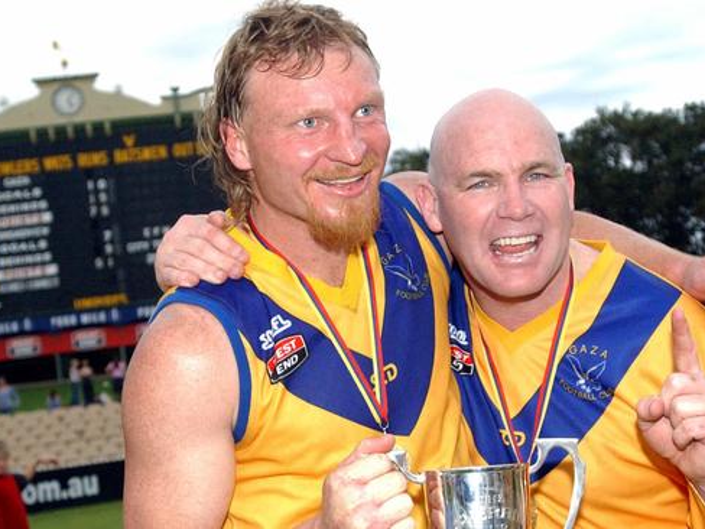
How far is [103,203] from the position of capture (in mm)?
22946

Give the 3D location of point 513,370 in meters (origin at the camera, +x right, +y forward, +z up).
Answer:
(0.45, 3.68, -0.29)

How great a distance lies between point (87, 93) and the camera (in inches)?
988

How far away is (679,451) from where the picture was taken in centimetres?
292

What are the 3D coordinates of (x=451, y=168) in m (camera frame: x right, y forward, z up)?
(0.27, 3.63, 0.26)

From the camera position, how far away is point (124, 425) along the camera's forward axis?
131 inches

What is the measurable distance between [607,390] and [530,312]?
33cm

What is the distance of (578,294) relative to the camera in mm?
3666

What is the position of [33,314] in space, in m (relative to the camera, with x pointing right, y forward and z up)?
(-5.65, 23.58, -0.88)

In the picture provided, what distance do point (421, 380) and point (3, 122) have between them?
2151cm

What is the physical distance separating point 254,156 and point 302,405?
710mm

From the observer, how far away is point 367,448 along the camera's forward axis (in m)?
2.68

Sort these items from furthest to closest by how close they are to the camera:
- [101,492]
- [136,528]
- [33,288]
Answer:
1. [33,288]
2. [101,492]
3. [136,528]

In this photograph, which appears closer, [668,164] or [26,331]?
[26,331]

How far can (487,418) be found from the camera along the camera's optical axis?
146 inches

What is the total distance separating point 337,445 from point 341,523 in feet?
2.38

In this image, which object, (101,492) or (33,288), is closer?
(101,492)

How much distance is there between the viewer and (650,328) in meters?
3.54

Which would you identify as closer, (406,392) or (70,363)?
(406,392)

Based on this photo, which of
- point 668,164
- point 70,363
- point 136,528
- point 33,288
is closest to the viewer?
point 136,528

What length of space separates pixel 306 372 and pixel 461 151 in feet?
2.41

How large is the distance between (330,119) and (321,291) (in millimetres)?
466

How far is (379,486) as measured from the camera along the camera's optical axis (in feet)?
8.66
